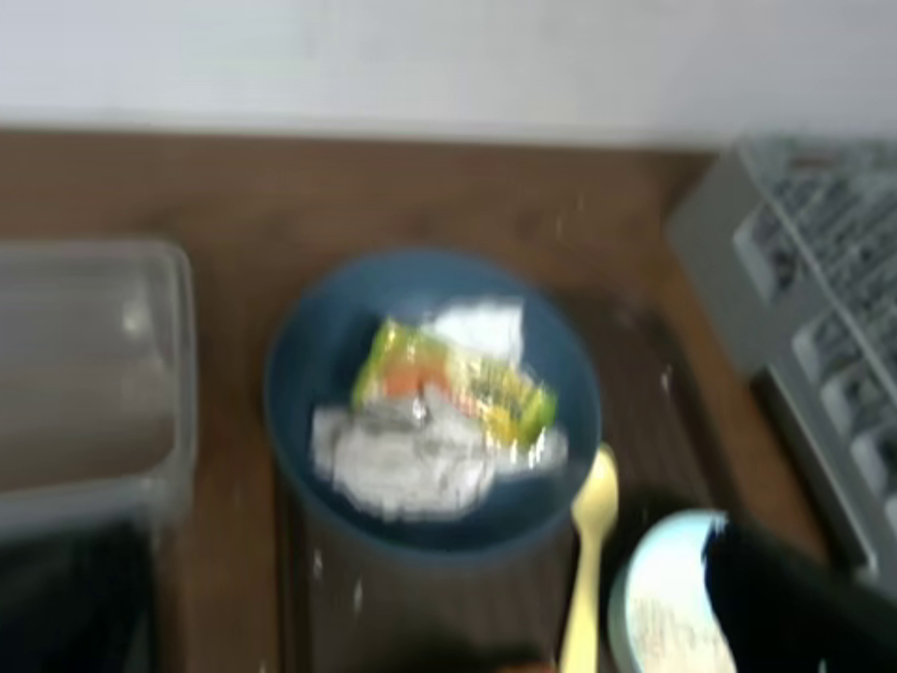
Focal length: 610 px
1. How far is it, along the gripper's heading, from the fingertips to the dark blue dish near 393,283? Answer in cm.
The fingertips would draw level with the dark blue dish near 393,283 after a forward move of 31.0 centimeters.
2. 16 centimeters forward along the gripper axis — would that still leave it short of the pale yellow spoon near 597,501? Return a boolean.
true
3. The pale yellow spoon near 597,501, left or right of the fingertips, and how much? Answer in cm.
The lateral offset of the pale yellow spoon near 597,501 from the gripper fingertips is 10.8 centimeters right.
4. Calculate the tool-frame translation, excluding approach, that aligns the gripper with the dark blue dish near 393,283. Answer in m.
In the gripper frame, pointing the fingers straight at the dark blue dish near 393,283 calls for a shift of 0.021 meters left and 0.074 meters down.
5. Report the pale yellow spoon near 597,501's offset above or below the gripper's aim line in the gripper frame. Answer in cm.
In gripper coordinates, the vertical correction needed to align with the pale yellow spoon near 597,501 is 18.8 centimeters down.
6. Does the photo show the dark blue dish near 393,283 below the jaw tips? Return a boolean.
False.
